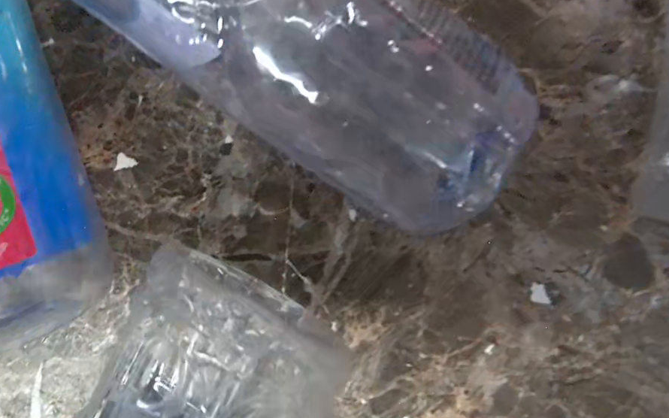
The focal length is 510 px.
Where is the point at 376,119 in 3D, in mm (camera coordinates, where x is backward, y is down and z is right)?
(-136, -21, 9)

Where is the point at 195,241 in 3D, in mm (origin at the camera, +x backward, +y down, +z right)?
(-176, 11, -50)

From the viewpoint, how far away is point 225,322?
123 mm

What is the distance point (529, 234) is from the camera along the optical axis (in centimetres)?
20.0

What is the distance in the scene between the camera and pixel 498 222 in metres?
0.198

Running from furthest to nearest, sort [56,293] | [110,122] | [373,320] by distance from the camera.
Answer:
[373,320] > [110,122] > [56,293]

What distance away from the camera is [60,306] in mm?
120

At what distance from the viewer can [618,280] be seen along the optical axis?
0.206m

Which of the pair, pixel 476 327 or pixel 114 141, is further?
pixel 476 327

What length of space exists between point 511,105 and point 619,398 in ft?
0.377

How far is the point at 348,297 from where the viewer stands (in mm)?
188

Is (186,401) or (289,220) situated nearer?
(186,401)

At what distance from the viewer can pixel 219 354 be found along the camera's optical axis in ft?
0.400

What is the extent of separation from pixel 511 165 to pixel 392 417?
94 millimetres

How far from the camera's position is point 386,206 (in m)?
0.152

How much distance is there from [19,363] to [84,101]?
94 mm

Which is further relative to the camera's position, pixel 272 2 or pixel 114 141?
pixel 114 141

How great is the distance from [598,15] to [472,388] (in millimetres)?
126

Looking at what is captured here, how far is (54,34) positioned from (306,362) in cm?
13.7

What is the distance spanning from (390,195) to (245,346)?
55 mm

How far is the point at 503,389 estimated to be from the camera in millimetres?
200

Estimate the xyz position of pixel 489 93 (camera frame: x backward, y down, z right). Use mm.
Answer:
(-141, -27, 36)

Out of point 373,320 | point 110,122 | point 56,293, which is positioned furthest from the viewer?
point 373,320
